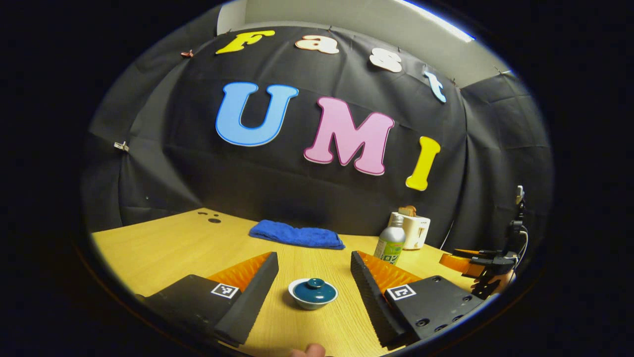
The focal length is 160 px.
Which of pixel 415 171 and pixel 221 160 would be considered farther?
pixel 415 171

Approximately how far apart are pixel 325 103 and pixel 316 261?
2.246ft

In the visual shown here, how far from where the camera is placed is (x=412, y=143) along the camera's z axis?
28.39 inches

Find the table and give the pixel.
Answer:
(163, 248)

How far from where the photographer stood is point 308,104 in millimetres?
616

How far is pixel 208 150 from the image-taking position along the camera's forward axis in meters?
0.557

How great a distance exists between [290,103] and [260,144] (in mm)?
236

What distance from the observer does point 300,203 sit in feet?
2.265

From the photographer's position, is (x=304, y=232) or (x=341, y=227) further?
(x=341, y=227)

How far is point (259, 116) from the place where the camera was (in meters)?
0.580

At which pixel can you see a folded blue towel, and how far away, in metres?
(296, 235), 0.590 metres

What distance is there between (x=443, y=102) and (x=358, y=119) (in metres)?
0.752

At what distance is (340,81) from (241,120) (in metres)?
0.501

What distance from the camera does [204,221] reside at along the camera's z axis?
492mm

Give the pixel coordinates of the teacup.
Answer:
[313, 293]

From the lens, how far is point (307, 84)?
597 mm

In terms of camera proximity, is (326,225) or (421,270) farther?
(326,225)

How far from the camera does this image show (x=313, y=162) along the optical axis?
66.4 cm

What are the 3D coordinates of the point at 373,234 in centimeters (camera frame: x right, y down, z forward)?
(28.4, 31.8, 78.4)

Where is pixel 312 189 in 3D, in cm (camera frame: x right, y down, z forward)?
(-3.5, 3.5, 68.6)
